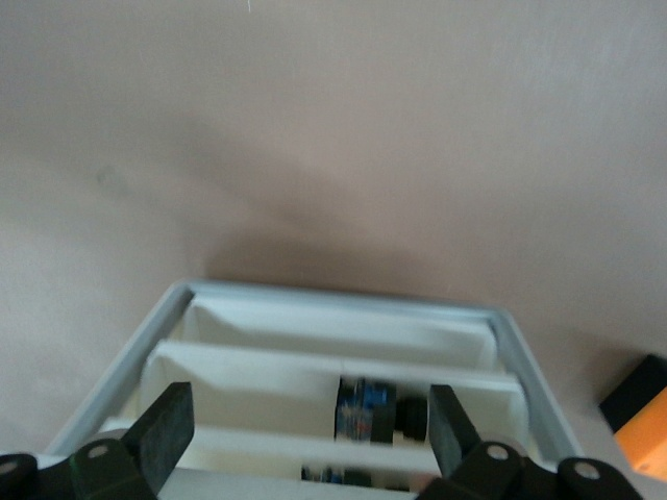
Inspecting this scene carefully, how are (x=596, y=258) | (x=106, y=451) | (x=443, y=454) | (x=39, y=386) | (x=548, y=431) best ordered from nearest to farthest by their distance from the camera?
(x=106, y=451)
(x=443, y=454)
(x=548, y=431)
(x=596, y=258)
(x=39, y=386)

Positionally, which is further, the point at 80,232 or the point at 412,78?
the point at 80,232

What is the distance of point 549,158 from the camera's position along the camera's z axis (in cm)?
28.0

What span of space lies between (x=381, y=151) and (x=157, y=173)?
0.175m

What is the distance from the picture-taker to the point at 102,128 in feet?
0.995

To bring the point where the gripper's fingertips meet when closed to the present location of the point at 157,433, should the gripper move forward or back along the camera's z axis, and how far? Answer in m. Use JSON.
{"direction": "back", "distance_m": 0.043}

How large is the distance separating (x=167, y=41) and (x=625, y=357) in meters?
0.445

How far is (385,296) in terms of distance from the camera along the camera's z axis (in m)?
0.348

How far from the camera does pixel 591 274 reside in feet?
1.042

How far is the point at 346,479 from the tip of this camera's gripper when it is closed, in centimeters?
8.3

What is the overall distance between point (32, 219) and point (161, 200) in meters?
0.124

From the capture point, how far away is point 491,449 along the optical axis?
0.344ft

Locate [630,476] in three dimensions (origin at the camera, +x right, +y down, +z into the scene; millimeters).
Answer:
(307, 233, 421)

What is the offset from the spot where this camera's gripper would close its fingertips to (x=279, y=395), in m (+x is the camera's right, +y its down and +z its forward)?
(-0.030, 0.038, 0.124)

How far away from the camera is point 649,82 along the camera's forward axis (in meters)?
0.252

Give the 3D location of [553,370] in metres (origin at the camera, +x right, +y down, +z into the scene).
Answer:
(0.199, 0.106, 0.367)

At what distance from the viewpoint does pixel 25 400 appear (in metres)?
0.467

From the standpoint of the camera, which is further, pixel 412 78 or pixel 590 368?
pixel 590 368

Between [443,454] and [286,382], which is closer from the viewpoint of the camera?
[443,454]

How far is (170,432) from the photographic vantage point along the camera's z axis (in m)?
0.130

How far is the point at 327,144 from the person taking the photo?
29.1 centimetres

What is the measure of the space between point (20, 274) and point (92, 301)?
7.0 cm

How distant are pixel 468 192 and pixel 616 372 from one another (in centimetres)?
22.6

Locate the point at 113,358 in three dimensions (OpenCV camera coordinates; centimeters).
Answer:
(-23.4, 10.9, 41.9)

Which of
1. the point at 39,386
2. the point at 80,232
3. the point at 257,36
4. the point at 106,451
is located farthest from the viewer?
the point at 39,386

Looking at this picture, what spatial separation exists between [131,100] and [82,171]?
0.254ft

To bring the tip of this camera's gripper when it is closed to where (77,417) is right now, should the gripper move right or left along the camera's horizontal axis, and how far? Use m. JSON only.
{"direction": "left", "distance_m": 0.133}
